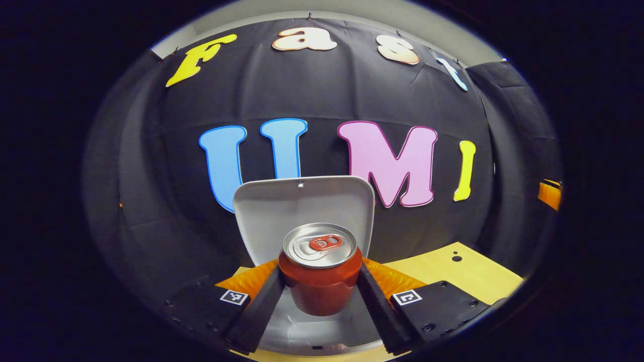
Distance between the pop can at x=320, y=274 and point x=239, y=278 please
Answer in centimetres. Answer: 6.1 cm.
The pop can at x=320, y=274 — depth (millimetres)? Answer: 94 mm.
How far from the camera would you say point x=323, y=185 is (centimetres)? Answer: 20.1 cm.
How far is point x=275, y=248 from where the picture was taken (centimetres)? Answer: 22.7 cm.
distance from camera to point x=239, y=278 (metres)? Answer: 0.088 m.
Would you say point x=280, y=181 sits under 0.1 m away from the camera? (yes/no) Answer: No.
